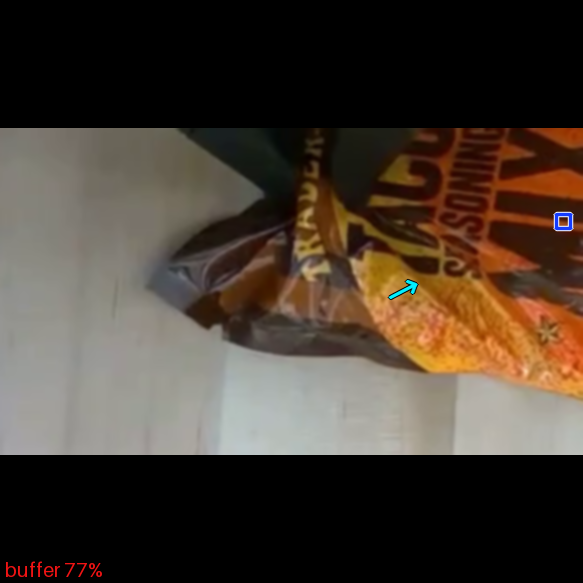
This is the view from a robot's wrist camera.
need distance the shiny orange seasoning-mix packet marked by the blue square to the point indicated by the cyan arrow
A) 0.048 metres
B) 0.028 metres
B
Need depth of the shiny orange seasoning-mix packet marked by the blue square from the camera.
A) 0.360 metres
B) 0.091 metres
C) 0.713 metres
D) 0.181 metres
B
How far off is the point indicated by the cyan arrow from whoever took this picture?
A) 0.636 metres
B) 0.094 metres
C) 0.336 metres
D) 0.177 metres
B
